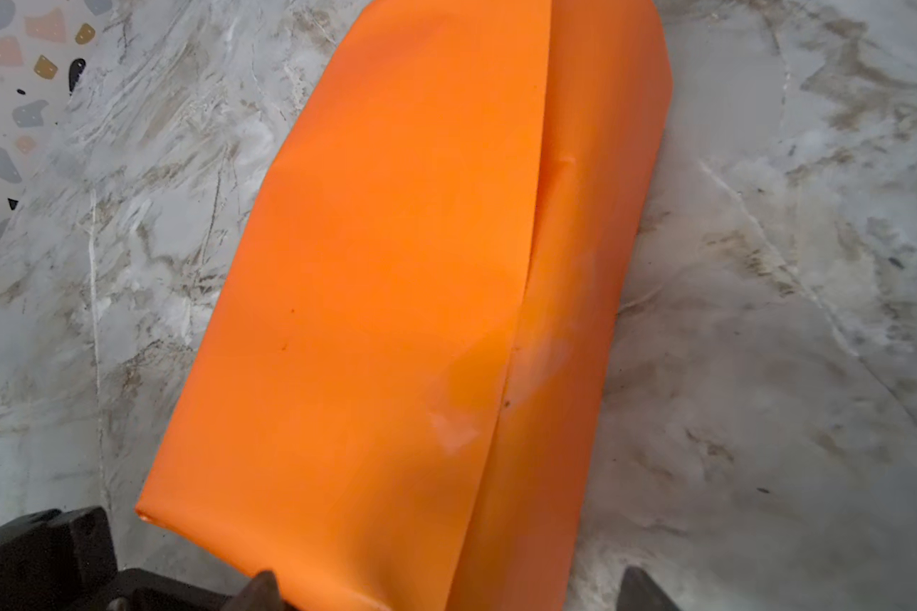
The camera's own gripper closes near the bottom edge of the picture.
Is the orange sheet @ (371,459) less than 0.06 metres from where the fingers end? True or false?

True

